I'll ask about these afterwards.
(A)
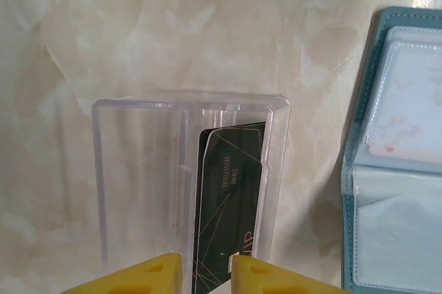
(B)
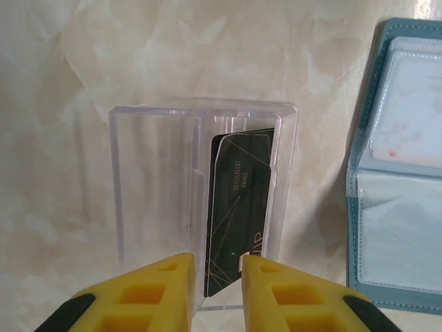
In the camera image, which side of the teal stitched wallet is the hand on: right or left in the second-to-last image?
left

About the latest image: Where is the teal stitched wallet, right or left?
right

